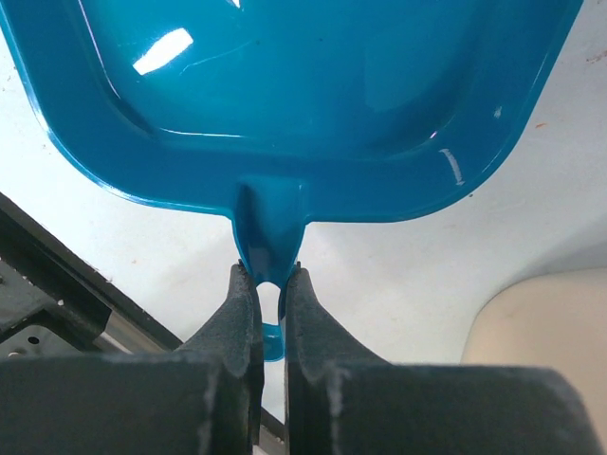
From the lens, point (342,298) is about 24.6 centimetres away.
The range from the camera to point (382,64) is 13.9 centimetres.
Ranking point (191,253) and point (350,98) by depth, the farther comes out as point (191,253).
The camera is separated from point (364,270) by 23.6 centimetres.
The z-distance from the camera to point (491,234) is 23.0 centimetres.
